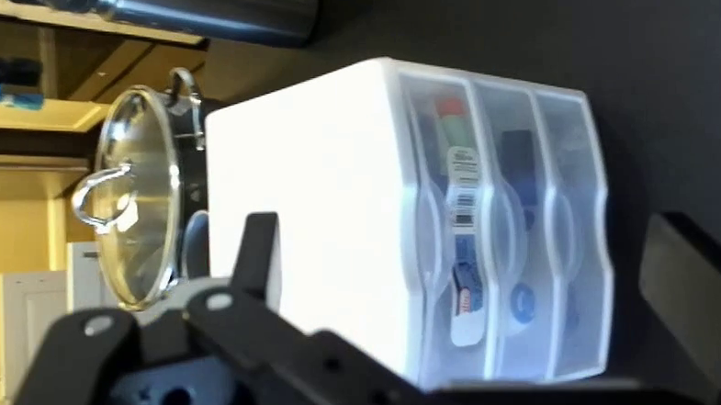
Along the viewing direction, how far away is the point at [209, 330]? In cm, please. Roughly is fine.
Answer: 11 centimetres
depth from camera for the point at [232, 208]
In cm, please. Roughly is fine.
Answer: 45 centimetres
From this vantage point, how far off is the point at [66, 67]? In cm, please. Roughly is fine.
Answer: 266 centimetres
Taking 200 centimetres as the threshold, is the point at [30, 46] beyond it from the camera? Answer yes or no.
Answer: Yes
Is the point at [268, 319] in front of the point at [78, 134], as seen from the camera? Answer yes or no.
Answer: Yes
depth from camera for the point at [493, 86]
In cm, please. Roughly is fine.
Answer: 38 centimetres
